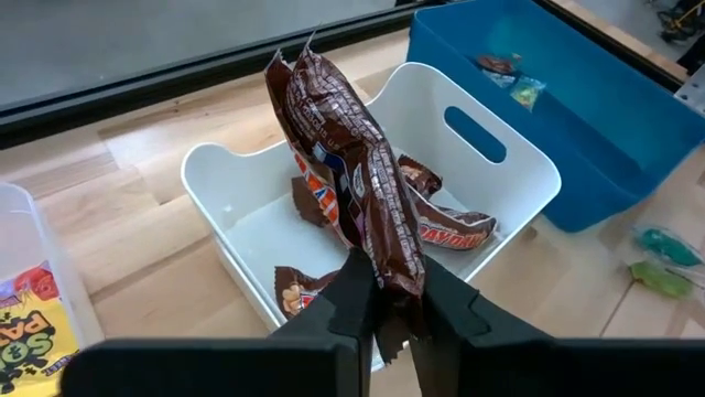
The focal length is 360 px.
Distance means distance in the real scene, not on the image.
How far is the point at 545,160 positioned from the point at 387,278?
19.4 centimetres

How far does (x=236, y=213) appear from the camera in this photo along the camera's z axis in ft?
0.776

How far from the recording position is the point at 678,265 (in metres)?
0.309

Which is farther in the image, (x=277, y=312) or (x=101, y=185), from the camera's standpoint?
(x=101, y=185)

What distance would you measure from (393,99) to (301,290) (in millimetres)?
160

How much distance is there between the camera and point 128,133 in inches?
10.80

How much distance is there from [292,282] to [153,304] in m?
0.085

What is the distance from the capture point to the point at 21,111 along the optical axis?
251 mm

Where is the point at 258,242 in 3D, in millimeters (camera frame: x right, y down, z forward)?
(-65, 27, 240)

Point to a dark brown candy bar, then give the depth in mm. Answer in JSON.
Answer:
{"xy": [350, 165], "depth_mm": 96}

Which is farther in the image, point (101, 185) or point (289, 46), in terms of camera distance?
point (289, 46)

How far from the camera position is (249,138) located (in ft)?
0.972

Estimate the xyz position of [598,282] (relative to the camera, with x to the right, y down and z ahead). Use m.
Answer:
(0.196, 0.065, 0.284)

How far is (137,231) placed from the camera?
9.12 inches

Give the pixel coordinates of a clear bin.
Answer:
[28, 298]

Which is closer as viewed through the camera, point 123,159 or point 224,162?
point 224,162

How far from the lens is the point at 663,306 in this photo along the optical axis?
28.3cm

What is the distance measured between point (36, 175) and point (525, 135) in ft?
1.187

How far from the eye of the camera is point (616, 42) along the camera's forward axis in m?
0.521

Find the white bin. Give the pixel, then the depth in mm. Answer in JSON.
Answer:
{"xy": [498, 165], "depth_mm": 257}
